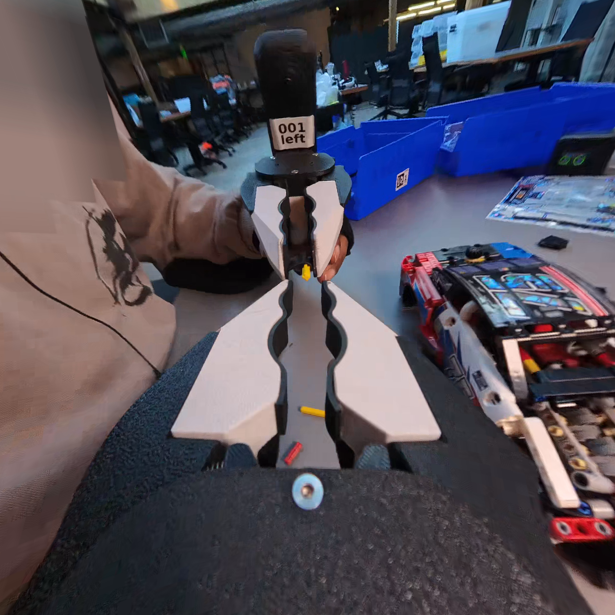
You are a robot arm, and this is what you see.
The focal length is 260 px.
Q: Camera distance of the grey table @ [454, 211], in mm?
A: The z-distance from the camera to the grey table @ [454, 211] is 429 mm.
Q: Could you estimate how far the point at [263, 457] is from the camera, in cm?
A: In this image, the depth of the point at [263, 457] is roughly 18.7 cm.
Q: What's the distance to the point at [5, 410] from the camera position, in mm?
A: Relative to the camera, the point at [5, 410] sits at a depth of 163 mm.
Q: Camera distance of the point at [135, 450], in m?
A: The estimated depth of the point at [135, 450] from the camera is 0.060 m.
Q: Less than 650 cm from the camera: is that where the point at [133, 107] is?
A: Yes.
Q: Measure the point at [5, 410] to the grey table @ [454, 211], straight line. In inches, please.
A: The point at [5, 410] and the grey table @ [454, 211] sit about 21.6 in from each other.
